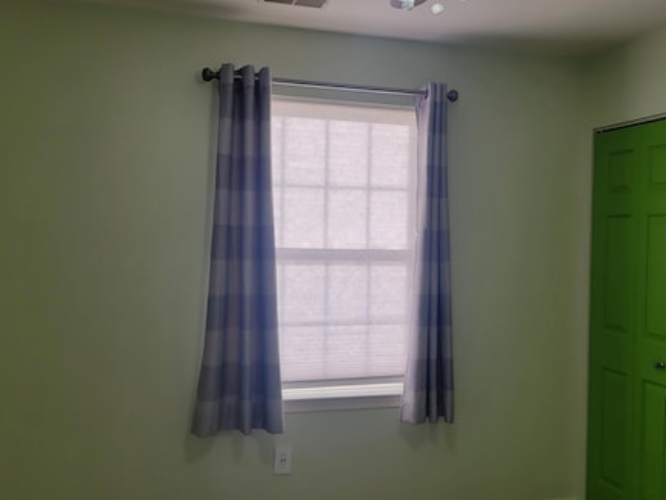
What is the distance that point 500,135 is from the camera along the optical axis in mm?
3405

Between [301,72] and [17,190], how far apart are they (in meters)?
1.30

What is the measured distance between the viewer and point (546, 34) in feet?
10.2

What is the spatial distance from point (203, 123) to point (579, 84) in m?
1.93

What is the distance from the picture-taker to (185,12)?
3003mm

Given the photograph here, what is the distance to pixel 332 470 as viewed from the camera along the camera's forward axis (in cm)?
320

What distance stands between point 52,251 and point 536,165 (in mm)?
2315

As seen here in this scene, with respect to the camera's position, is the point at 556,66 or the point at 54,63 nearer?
the point at 54,63

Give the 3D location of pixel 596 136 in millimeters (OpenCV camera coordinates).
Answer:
(1352, -581, 3404)

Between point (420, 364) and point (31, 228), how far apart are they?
5.87 feet

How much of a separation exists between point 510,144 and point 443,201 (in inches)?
21.0

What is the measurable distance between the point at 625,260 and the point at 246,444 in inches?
77.6

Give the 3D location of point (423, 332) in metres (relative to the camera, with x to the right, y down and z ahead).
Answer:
(0.43, 0.39, 3.17)

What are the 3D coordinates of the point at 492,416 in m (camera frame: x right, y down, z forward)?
(0.81, 0.85, 3.39)

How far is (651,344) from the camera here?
2.96 metres

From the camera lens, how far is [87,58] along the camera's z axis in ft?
9.70

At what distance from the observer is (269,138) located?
3032mm

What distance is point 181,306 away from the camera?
3.05 meters

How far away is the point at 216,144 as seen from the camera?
307cm
